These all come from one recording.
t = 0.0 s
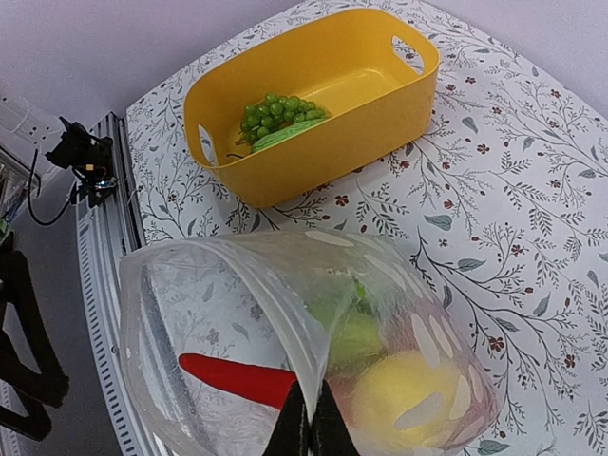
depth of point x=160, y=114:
61 cm
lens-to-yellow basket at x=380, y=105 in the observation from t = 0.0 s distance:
31 cm
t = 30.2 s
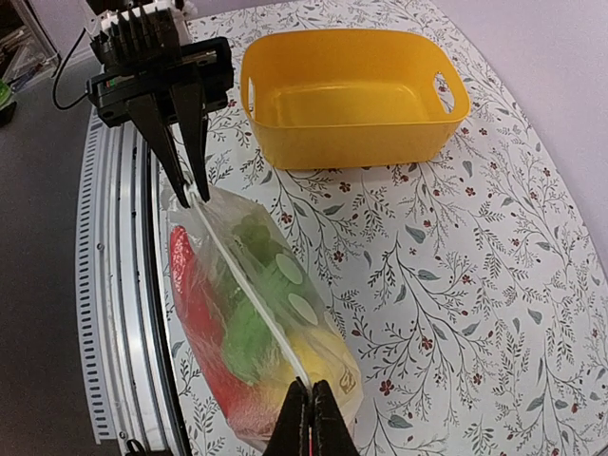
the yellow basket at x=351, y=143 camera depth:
40 cm
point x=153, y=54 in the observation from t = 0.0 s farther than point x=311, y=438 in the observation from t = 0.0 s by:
59 cm
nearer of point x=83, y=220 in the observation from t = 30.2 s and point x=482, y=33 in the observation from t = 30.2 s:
point x=83, y=220 in the observation from t = 30.2 s
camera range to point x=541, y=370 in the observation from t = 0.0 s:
24 cm
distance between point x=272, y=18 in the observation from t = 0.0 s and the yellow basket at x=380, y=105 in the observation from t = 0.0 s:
56 cm
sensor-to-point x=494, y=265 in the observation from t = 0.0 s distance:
31 cm
